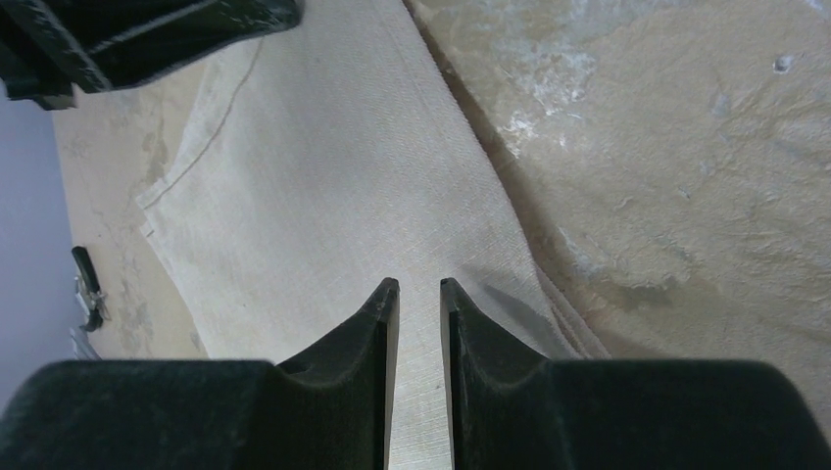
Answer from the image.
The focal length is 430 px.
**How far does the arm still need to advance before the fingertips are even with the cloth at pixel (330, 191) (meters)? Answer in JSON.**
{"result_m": 0.067}

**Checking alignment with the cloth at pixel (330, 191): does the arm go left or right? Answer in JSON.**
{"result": "left"}

